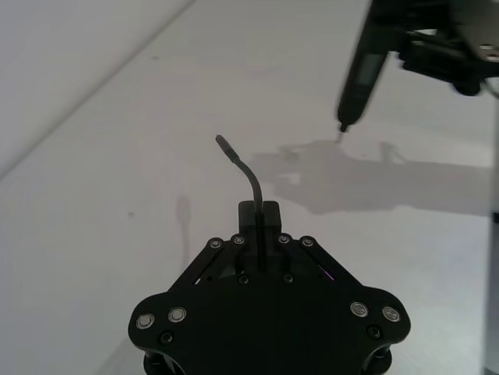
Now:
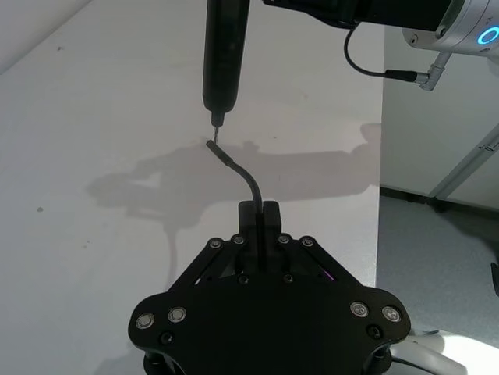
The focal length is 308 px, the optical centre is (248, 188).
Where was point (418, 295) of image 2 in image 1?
out of view
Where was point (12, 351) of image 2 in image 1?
[122, 350]
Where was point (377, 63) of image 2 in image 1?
out of view
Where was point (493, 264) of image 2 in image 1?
out of view
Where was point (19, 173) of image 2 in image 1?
[134, 178]
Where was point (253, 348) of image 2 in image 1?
on the gripper
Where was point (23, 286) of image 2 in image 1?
[133, 288]
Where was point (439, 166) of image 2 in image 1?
out of view
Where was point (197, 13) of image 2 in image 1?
[303, 14]
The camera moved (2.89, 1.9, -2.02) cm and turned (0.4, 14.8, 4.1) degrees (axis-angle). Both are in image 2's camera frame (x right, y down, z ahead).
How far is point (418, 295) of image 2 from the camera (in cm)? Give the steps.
Same point in image 1: out of view, so can't triangulate
Estimated depth ~ 102.4 cm
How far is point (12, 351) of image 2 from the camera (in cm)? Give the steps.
Same point in image 1: (122, 350)
Lens distortion: small
Without the rotation = (122, 350) rotated by (-0.4, -14.8, -4.1) degrees = (30, 391)
Disparity in y = 391 - 351 = 40 px
Pixels from centre = 391 - 188 = 203 px
Depth = (focal length * move down - pixels from centre * move ahead) / disparity = (308 * 1.9 - 203 * (-2.02)) / 40 = (585.2 - (-410.06)) / 40 = 995.26 / 40 = 24.9 cm
